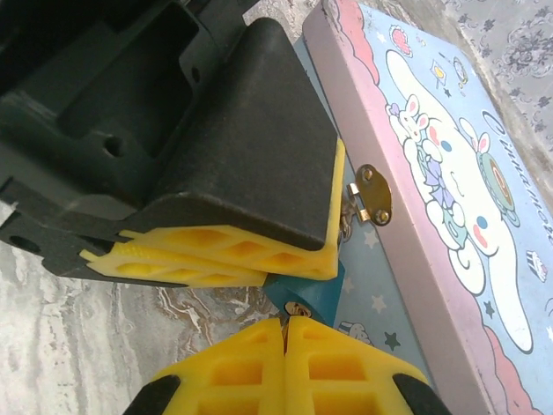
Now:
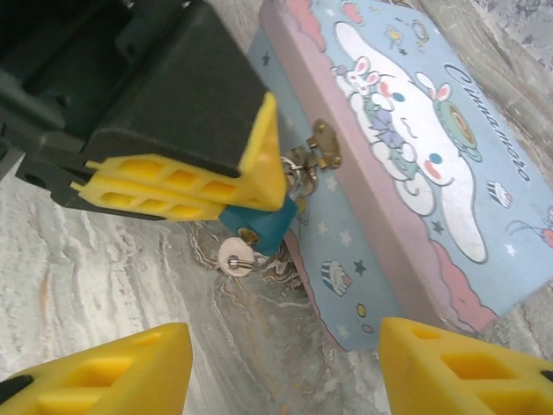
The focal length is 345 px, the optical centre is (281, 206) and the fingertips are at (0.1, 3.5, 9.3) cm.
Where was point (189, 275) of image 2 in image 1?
[148, 325]
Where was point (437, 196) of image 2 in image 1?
[486, 270]
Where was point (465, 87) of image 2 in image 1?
[500, 139]
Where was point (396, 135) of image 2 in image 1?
[447, 192]
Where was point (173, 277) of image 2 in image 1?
[127, 328]
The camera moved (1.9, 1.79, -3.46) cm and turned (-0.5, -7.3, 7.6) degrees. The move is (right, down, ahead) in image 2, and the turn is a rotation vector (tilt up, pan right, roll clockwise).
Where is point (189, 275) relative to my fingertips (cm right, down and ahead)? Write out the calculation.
In image 1: (148, 325)
Lens distortion: small
Corrected for the turn = (148, 325) rotated by (0.5, 7.3, -7.6) degrees = (212, 330)
Disparity in y = 330 - 275 = 55 px
Pixels from centre = 330 - 206 = 124 px
Depth = (focal length * move down - pixels from centre * move ahead) / disparity = (345 * 1.79 - 124 * (-3.46)) / 55 = (617.55 - (-429.04)) / 55 = 1046.59 / 55 = 19.0 cm
Right of the camera = (x - centre x) * depth / focal length = (189 - 281) * 19.0 / 345 = -5.1 cm
Down from the camera = (y - centre y) * depth / focal length = (275 - 206) * 19.0 / 345 = 3.8 cm
From the fingertips = (right, down, depth) - fingertips = (-5.1, 3.8, 19.0) - (0.1, 3.5, 9.3) = (-5.2, 0.3, 9.7) cm
Between the fingers? no
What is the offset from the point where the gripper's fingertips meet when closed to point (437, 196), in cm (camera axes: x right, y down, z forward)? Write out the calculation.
In image 1: (486, 270)
Lens distortion: small
Corrected for the turn = (486, 270) rotated by (0.5, 7.3, -7.6) degrees = (558, 239)
Disparity in x = 558 - 437 = 121 px
Pixels from centre = 558 - 281 = 277 px
Depth = (focal length * move right - pixels from centre * move ahead) / disparity = (345 * 1.9 - 277 * (-3.46)) / 121 = (655.5 - (-958.42)) / 121 = 1613.92 / 121 = 13.3 cm
Right of the camera = (x - centre x) * depth / focal length = (437 - 281) * 13.3 / 345 = 6.0 cm
Down from the camera = (y - centre y) * depth / focal length = (196 - 206) * 13.3 / 345 = -0.4 cm
From the fingertips = (right, down, depth) - fingertips = (6.0, -0.4, 13.3) - (0.1, 3.5, 9.3) = (5.9, -3.9, 4.0) cm
Between the fingers? no
